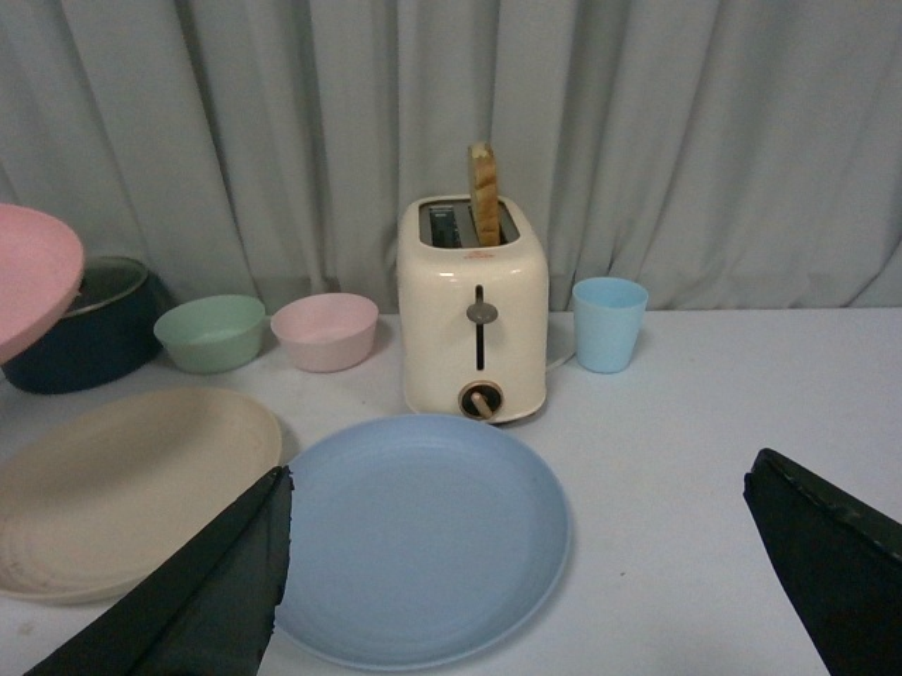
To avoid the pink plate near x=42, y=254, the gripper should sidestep right.
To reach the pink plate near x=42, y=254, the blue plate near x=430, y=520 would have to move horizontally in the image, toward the left.
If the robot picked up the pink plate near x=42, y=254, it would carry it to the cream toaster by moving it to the right in the frame.
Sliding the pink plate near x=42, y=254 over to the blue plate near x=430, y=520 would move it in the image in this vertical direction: down.
